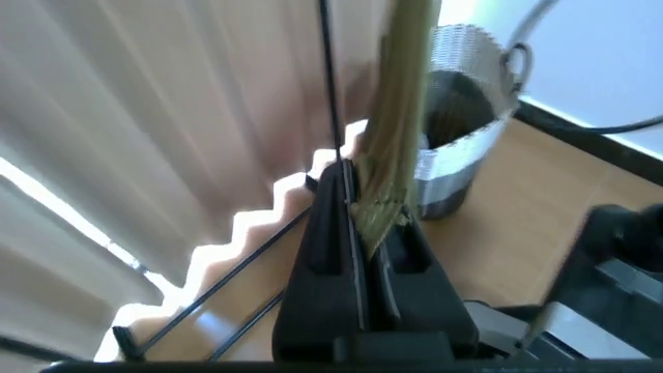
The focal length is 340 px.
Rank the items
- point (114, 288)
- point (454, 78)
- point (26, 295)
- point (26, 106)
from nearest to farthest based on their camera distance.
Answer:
point (26, 106) < point (26, 295) < point (114, 288) < point (454, 78)

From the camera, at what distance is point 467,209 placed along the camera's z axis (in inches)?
42.91

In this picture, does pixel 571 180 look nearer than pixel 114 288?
No

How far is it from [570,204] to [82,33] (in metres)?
1.330

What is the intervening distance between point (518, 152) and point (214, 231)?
1.085 metres

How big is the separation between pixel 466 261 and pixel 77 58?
102.6cm

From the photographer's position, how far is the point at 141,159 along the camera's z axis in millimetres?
722

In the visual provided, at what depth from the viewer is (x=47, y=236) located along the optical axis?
67.5 cm

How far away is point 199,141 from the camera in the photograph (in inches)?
32.69

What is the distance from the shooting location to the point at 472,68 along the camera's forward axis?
3.442 ft

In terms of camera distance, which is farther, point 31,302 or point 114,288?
point 114,288

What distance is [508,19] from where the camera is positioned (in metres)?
1.212

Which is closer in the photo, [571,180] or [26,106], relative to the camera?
[26,106]

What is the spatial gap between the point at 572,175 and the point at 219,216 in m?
1.179

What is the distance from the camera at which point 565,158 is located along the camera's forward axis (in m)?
1.192

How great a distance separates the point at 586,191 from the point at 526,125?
32.1 centimetres

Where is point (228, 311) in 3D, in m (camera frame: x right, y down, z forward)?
(-0.291, 0.374, 0.993)

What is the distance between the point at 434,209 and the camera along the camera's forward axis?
99.3 centimetres

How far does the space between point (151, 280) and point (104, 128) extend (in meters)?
0.490

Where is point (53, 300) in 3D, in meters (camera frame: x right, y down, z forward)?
(-0.643, 0.275, 0.788)

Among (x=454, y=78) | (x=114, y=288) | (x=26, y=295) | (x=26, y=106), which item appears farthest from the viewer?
(x=454, y=78)

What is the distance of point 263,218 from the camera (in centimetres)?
115.6

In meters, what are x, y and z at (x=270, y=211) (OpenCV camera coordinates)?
(-0.193, 0.094, 1.161)
